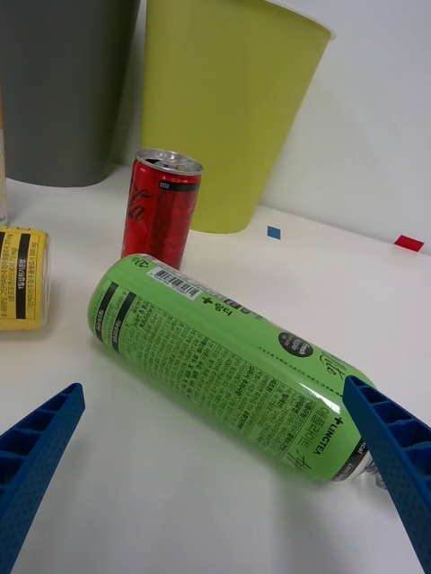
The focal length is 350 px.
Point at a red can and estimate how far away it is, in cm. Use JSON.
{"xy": [162, 215], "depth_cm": 26.5}
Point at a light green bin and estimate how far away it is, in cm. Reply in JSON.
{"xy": [224, 108], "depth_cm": 34.5}
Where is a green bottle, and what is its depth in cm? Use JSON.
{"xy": [224, 359], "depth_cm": 17.9}
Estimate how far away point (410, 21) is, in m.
0.438
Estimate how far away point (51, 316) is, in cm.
24.6
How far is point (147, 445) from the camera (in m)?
0.186
